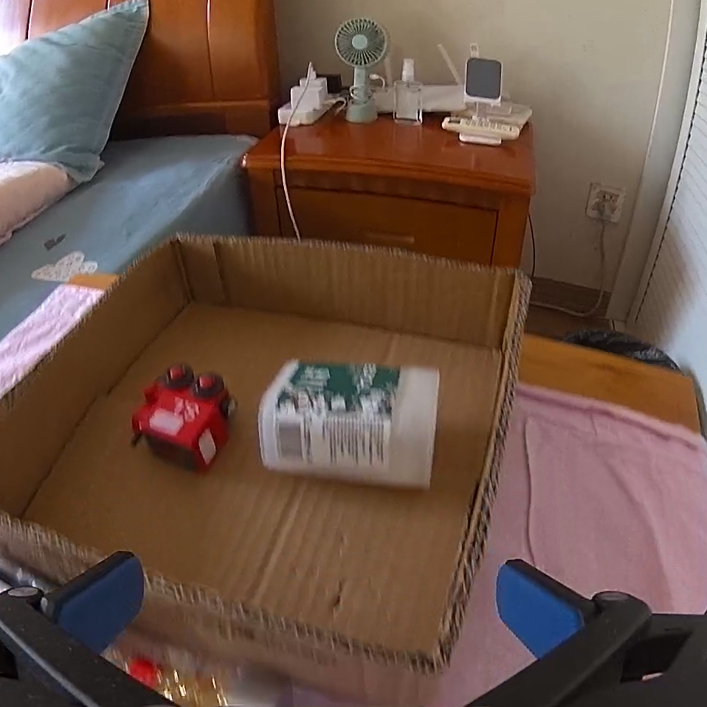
If I tell someone to run a cable straight from the camera to one object, which needs more cable, the white bottle at (352,426) or the nightstand at (400,164)? -> The nightstand.
If the arm drove the camera straight at either of the white bottle at (352,426) or the nightstand at (400,164) at the same speed, which would leave less time to stop before impact? -> The white bottle.
With a dark bar growing down from the image's top, would the white bottle at (352,426) stay uncovered longer than the nightstand at (400,164)? -> Yes.
